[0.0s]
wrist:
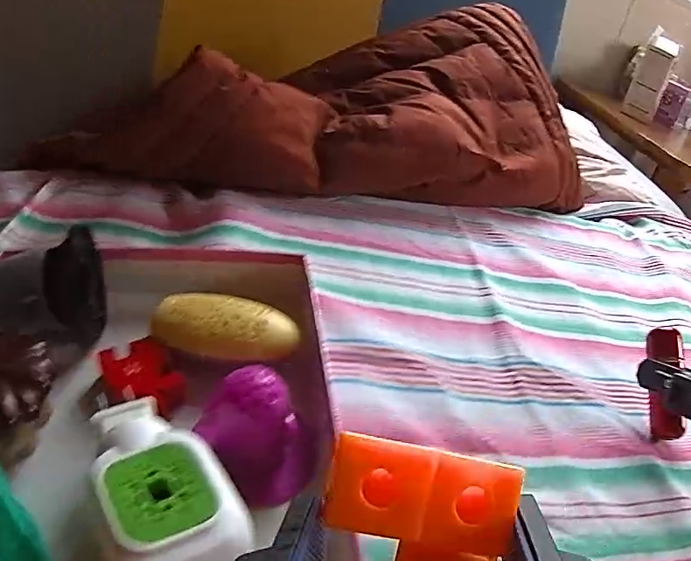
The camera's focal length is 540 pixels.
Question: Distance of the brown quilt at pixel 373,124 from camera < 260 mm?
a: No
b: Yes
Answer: a

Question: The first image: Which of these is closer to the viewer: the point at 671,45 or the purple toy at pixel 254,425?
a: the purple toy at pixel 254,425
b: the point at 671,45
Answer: a

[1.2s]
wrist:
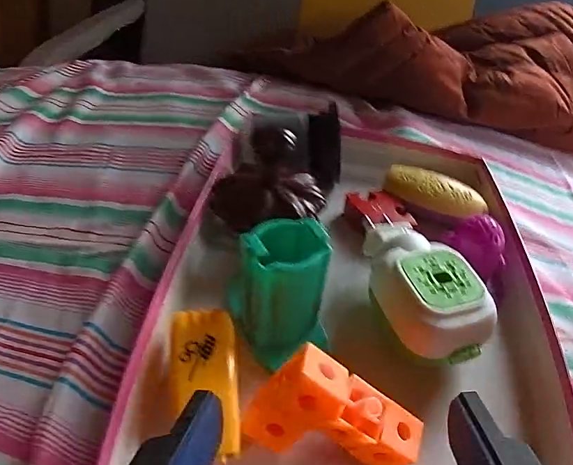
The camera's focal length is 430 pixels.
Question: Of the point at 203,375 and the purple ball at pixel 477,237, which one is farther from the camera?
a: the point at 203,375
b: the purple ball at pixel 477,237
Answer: b

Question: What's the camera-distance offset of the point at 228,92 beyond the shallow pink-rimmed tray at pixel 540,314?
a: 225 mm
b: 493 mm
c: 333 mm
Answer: a

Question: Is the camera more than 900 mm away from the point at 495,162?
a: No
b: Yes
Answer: a

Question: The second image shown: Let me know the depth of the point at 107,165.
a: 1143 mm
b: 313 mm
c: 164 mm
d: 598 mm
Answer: b

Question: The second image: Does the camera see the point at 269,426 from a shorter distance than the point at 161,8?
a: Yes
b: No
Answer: a

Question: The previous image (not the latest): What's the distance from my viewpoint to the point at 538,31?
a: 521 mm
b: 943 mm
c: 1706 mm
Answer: b

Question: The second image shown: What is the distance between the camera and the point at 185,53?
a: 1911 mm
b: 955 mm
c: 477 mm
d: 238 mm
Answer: b

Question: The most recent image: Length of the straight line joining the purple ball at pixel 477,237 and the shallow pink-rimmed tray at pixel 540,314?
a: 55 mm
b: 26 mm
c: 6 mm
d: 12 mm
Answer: a

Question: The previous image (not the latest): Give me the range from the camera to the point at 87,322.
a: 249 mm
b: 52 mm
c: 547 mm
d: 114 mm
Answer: a

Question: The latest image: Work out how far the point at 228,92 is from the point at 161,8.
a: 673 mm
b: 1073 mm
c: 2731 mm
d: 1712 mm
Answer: a

